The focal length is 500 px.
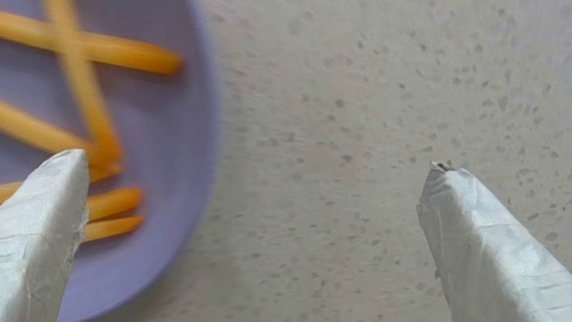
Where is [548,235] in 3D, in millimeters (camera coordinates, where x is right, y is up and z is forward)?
(103, -30, 216)

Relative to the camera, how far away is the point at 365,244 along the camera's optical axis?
22.0 cm

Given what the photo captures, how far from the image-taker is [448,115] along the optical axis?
7.98 inches

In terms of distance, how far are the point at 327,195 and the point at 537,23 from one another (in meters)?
0.095

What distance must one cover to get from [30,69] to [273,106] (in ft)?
0.318

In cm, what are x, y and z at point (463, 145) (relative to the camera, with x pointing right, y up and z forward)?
(6.7, 0.5, 20.6)

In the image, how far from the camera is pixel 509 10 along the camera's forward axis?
19.2 cm

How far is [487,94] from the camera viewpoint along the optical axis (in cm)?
20.0

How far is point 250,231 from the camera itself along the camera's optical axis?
21.7 cm

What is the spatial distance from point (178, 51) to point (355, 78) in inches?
2.63

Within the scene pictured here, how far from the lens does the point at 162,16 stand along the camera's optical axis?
177 mm

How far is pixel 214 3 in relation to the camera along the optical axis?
0.187 meters

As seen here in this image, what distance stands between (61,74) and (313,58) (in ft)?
0.322

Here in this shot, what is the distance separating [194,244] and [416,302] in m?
0.101

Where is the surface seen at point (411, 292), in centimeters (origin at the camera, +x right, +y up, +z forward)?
(5.4, -5.8, 22.7)

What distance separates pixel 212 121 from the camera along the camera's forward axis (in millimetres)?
177

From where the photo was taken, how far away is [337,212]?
0.707 feet

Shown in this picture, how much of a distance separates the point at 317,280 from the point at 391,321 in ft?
0.128

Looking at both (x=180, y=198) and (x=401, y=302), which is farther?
(x=401, y=302)
